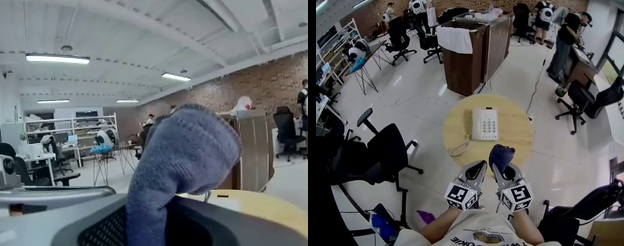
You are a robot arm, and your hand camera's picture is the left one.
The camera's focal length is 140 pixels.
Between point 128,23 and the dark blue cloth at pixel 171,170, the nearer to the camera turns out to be the dark blue cloth at pixel 171,170.
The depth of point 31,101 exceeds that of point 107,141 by 1.56 metres.
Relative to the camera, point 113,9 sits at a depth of 1.66 metres.
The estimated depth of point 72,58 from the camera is 2.20 metres.
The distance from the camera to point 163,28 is 2.30 metres.
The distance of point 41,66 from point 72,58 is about 1.44 metres.
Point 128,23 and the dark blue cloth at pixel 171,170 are 2.79 metres apart.
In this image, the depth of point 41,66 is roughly 2.78 metres.
